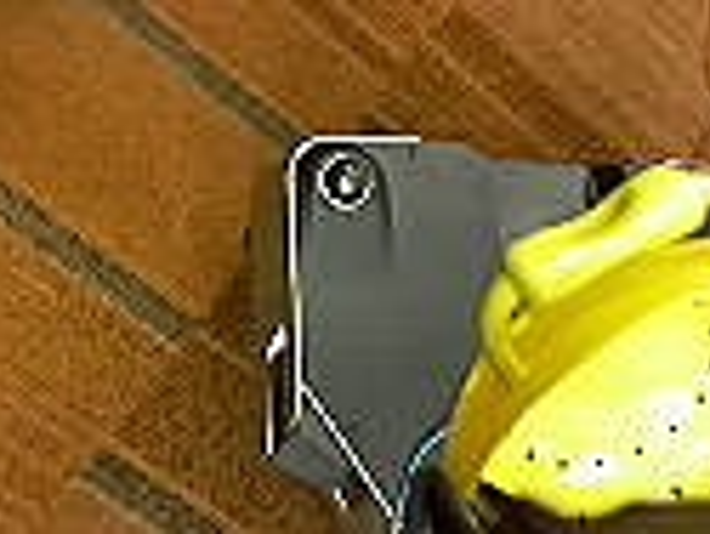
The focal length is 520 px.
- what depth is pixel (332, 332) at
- approximately 481 mm
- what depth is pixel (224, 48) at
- approximately 813 mm
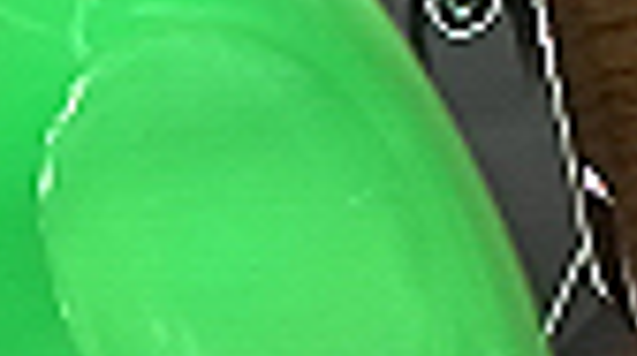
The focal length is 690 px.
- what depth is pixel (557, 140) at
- approximately 549 mm
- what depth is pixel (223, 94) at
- approximately 176 mm
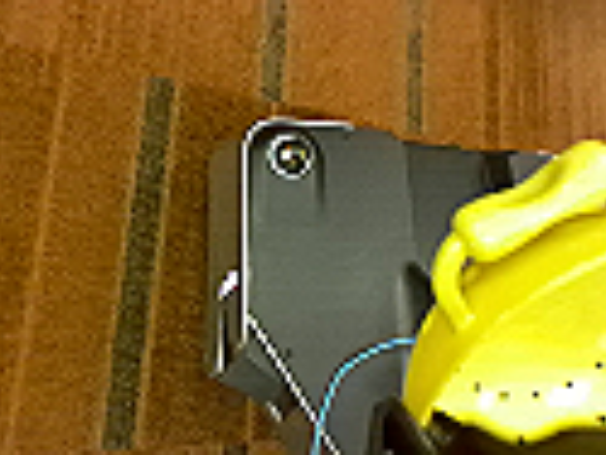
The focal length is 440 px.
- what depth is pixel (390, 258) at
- approximately 544 mm
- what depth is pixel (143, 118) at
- approximately 780 mm
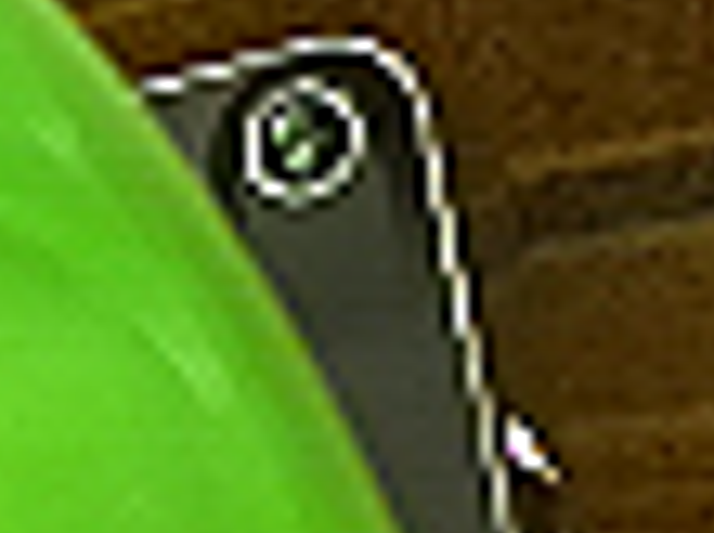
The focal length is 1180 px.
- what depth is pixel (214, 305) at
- approximately 109 mm
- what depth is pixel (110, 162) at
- approximately 109 mm
